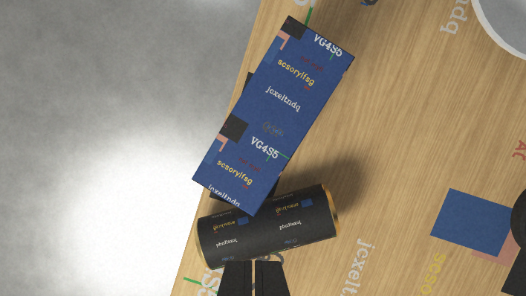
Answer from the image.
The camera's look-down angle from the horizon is 83 degrees.
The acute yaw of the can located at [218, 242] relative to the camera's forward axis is 70 degrees.
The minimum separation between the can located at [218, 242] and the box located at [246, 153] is 1.1 inches.
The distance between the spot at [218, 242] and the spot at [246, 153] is 6.6 inches.
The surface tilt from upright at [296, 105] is 90 degrees.
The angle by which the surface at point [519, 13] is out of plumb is 86 degrees.
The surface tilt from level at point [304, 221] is 8 degrees.
